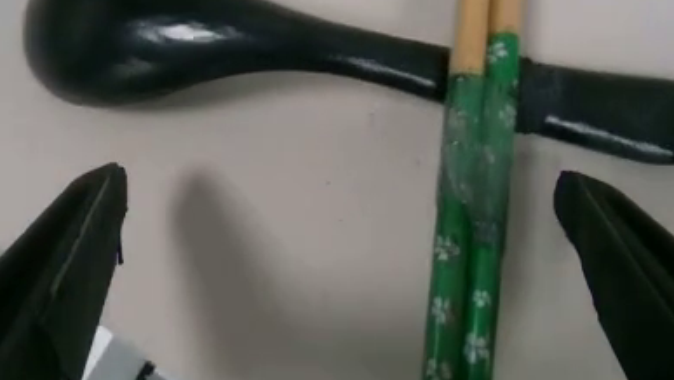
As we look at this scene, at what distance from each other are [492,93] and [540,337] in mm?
66

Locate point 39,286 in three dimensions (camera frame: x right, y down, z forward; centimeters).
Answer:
(-4.6, 1.5, 8.4)

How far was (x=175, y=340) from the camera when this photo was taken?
15.6 centimetres

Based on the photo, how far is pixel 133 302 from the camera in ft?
0.516

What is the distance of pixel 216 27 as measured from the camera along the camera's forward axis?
14.0cm

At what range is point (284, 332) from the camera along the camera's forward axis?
15.5 centimetres

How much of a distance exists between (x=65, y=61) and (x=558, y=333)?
146mm

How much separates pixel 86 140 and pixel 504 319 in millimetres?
128

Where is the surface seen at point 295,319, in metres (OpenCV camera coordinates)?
(-0.012, 0.036, 0.156)

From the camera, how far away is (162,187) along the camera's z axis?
0.161 metres

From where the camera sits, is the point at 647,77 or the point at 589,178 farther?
the point at 647,77

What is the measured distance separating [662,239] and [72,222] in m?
0.103

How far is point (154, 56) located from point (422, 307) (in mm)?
96

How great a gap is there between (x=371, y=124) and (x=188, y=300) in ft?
0.233

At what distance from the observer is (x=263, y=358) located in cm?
15.5

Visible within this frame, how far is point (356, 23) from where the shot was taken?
0.536ft

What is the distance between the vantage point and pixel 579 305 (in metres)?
0.154

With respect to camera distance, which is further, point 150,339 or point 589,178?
point 150,339

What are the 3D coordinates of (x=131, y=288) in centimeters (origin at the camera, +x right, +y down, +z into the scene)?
(-5.8, 2.8, 15.8)

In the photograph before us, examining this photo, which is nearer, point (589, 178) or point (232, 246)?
point (589, 178)

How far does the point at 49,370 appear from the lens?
0.083m
